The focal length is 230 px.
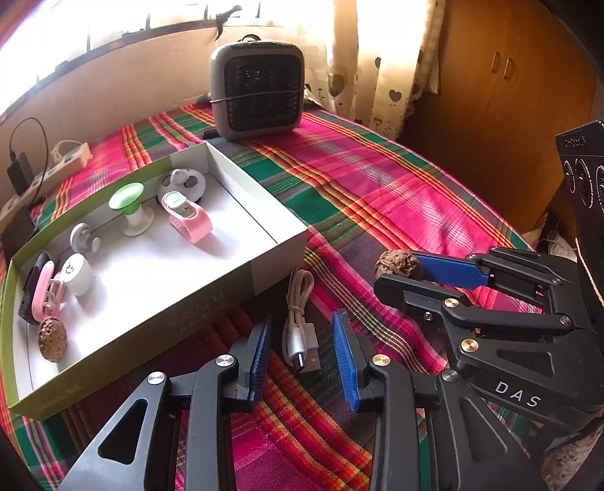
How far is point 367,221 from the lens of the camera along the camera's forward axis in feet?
0.623

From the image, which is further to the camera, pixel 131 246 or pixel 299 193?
pixel 299 193

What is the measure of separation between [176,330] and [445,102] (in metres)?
1.037

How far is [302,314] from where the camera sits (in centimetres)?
12.7

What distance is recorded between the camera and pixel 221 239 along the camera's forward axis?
0.524ft

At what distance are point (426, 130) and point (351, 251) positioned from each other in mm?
915

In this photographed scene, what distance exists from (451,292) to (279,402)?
101 mm

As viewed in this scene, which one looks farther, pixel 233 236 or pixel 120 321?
pixel 233 236

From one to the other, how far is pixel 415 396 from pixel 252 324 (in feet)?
0.302

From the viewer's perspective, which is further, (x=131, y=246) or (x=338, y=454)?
(x=131, y=246)

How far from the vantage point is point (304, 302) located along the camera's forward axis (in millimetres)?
133

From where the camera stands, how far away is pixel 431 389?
0.063 meters

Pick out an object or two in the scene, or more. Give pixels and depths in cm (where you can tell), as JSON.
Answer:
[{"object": "coiled white cable", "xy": [300, 321]}, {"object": "shallow green-sided cardboard box", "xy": [211, 302], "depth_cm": 10.8}]

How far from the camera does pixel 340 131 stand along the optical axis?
1.053 feet

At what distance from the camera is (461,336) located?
73mm

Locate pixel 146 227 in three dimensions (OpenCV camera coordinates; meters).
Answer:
(-0.127, -0.024, 0.159)

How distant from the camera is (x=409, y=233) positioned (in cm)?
18.7

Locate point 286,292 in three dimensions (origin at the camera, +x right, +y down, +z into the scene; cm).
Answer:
(-0.9, 2.1, 14.0)
